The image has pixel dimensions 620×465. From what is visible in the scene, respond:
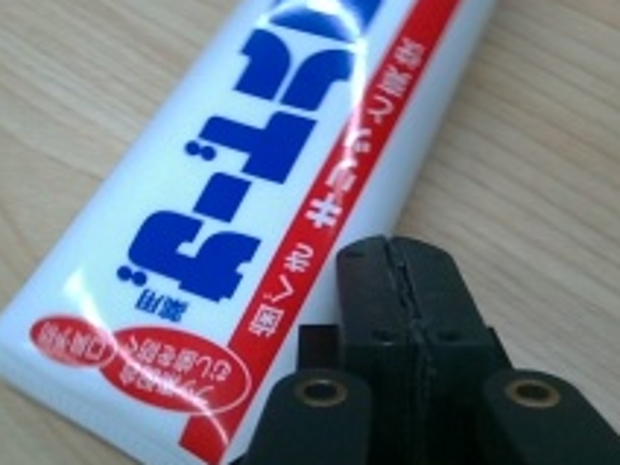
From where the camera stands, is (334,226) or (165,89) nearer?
(334,226)

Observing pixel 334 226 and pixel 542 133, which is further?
pixel 542 133

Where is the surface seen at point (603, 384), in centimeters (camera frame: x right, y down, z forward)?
(5.3, 2.7, 11.1)

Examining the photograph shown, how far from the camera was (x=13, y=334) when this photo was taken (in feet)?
0.377

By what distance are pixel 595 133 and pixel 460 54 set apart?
0.109 ft

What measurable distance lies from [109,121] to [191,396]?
2.63 inches

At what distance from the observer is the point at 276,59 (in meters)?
0.124

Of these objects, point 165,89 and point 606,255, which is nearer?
point 606,255

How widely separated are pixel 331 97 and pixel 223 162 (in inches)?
0.93

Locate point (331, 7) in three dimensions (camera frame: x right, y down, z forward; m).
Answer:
(0.004, -0.044, 0.125)

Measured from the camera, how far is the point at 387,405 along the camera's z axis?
7.6 centimetres

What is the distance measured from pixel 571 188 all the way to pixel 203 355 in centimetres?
7.9

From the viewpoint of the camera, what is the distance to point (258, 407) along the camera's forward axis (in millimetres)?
90

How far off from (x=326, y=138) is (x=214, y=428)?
55 mm

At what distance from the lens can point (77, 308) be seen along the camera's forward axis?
11.4cm

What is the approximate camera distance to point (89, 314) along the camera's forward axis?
11.3 cm

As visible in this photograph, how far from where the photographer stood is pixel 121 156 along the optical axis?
0.138 metres

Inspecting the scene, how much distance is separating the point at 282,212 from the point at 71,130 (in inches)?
2.23

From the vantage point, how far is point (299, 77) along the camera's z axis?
4.80 inches

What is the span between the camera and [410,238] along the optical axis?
0.405 feet

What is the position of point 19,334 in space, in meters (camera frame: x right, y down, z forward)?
(-0.052, 0.018, 0.115)
